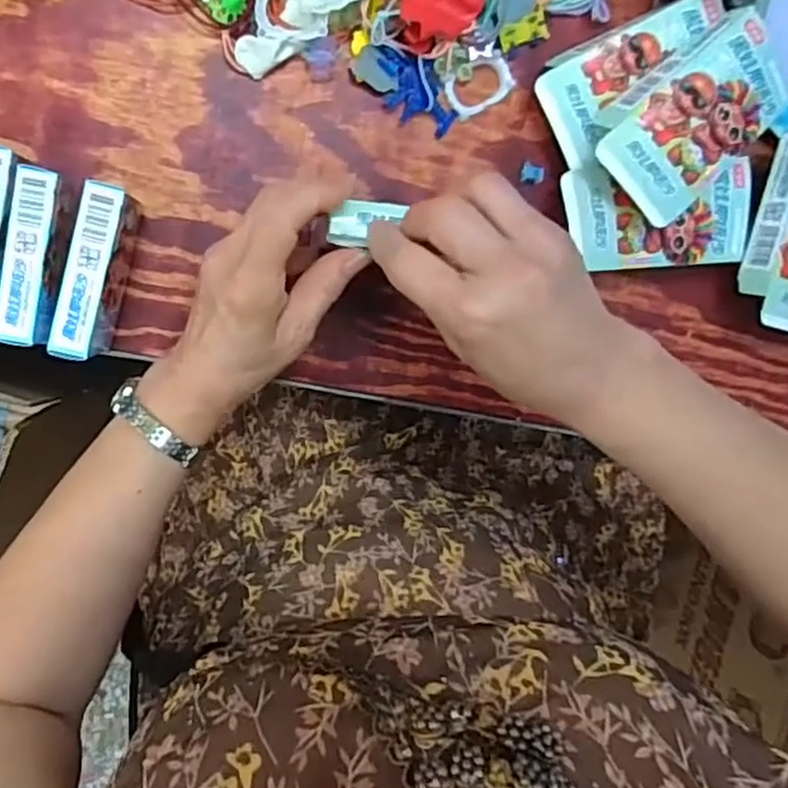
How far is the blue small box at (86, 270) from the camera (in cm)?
39.7
